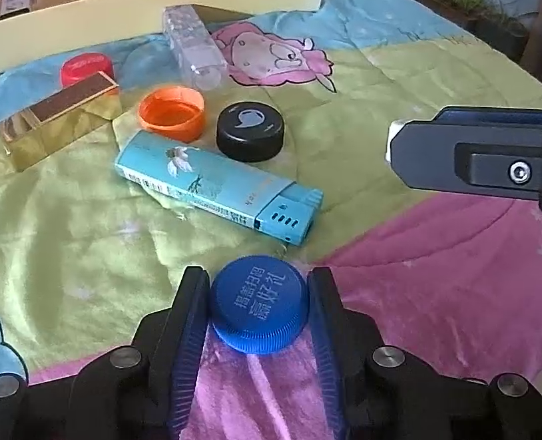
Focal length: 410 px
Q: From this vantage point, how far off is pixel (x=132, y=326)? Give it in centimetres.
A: 12.3
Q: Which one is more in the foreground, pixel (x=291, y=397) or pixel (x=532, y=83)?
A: pixel (x=291, y=397)
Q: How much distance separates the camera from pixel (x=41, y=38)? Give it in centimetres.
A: 20.1
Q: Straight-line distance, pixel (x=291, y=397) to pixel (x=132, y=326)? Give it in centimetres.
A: 5.3
